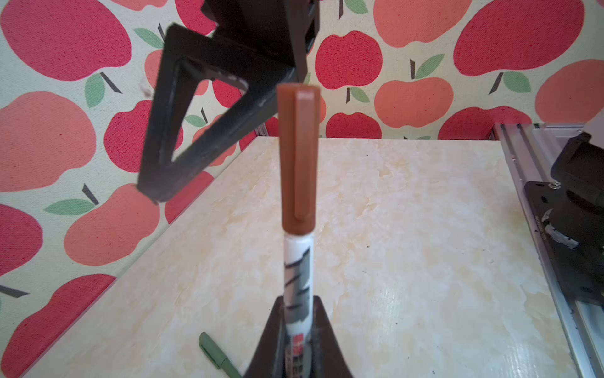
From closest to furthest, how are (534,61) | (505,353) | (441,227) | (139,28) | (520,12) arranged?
1. (505,353)
2. (441,227)
3. (520,12)
4. (534,61)
5. (139,28)

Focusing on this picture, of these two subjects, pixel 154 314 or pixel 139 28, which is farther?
pixel 139 28

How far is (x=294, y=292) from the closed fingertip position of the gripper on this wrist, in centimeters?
3.4

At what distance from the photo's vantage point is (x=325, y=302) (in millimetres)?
321

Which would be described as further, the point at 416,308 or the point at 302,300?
the point at 416,308

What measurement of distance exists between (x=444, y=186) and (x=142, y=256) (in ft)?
2.210

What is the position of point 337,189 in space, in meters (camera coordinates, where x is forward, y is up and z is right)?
(0.496, -0.009, 0.093)

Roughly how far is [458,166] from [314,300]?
1.665 ft

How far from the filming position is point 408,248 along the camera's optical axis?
1.152ft

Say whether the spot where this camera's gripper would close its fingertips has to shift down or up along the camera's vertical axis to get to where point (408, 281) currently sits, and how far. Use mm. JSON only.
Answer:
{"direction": "down", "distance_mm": 85}

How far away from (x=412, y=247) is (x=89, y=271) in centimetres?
64.6

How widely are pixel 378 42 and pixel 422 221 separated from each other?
0.421m

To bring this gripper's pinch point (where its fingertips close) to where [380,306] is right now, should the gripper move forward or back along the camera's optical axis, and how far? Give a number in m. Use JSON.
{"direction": "forward", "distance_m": 0.205}

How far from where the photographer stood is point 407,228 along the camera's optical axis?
0.379 m

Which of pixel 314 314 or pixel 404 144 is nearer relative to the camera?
pixel 314 314

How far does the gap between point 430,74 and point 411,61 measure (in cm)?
5.6

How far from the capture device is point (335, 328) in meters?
0.293

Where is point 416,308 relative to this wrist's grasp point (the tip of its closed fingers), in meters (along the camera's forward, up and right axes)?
(0.193, -0.107, 0.161)

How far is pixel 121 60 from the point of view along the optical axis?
47.3 cm

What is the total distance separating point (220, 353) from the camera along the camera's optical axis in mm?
297

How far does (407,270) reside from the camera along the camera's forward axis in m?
0.326

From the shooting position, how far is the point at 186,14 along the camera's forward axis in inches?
23.01

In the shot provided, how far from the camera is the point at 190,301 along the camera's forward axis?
0.377m

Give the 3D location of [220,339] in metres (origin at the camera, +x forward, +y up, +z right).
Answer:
(0.320, -0.218, -0.118)

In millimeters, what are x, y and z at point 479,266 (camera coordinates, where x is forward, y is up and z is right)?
(306, -111, 264)

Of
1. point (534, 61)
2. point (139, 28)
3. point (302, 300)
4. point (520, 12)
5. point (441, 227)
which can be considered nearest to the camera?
point (302, 300)

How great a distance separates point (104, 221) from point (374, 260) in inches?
22.30
